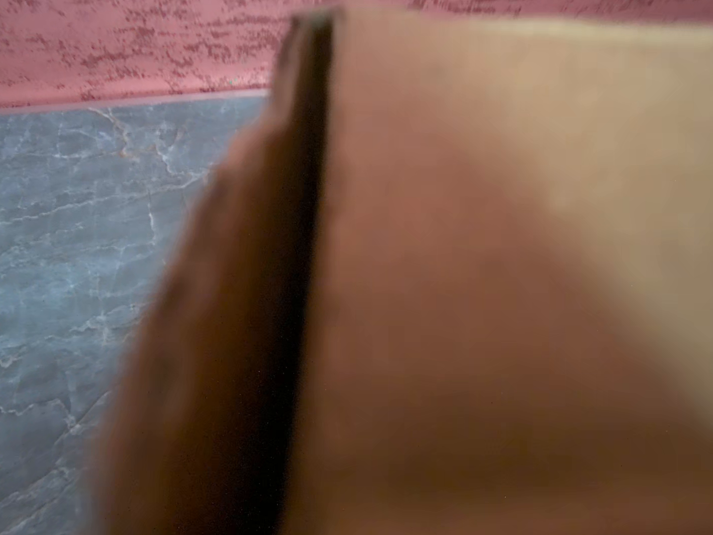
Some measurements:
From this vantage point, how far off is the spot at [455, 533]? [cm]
Close to 2.9 centimetres.
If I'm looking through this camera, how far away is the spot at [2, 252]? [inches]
Approximately 7.6 inches.
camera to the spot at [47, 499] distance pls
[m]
The camera is 0.146 metres from the spot at [47, 499].
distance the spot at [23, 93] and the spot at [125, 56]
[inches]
I'd say 4.0 inches.
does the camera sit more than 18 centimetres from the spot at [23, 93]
Yes
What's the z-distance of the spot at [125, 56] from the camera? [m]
It's roughly 0.247 metres from the lens.
